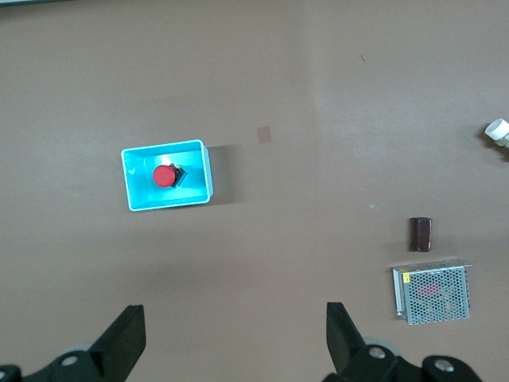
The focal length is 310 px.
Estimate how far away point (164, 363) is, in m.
0.623
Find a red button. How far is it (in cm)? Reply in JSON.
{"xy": [163, 175], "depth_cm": 52.1}
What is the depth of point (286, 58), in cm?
57.1
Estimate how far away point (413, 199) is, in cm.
57.7
